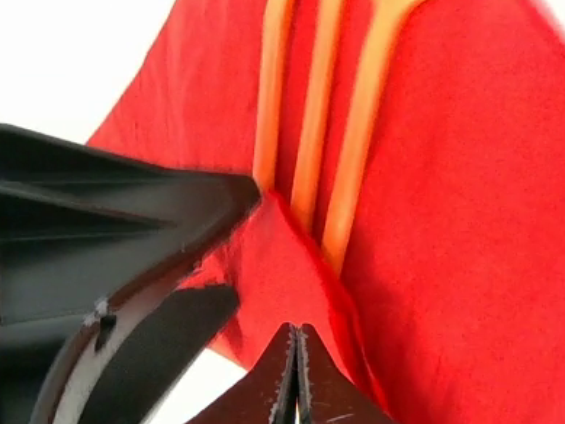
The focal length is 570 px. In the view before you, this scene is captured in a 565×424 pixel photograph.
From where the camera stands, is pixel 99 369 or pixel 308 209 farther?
pixel 308 209

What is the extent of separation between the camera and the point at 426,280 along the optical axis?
168 mm

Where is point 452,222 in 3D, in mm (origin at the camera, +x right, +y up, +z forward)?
(48, -3, 160)

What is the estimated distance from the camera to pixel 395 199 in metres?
0.171

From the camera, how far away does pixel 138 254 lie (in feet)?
0.502

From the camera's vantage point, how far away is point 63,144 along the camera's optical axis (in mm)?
166

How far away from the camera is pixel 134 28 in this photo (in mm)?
240

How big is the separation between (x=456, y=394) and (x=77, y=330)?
0.364ft

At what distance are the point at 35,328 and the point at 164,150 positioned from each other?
5.17 inches

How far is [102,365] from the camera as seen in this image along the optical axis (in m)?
0.134

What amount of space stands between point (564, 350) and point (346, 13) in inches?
4.37

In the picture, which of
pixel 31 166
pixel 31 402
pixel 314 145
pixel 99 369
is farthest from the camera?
pixel 314 145

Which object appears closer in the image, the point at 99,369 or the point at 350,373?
the point at 99,369

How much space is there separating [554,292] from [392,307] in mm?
50

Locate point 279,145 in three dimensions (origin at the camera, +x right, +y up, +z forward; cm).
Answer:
(-0.1, 2.2, 19.8)

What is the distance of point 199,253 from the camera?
0.164 meters

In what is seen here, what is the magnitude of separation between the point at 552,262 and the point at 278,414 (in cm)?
9.3

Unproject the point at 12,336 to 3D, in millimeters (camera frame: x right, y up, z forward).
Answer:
(-56, -26, 118)

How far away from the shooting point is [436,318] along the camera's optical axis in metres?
0.168

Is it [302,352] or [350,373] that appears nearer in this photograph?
[302,352]

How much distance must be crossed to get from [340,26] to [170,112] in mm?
89

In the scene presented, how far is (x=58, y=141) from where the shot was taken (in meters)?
0.166

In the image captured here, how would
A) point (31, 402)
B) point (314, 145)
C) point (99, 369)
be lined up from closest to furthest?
1. point (31, 402)
2. point (99, 369)
3. point (314, 145)
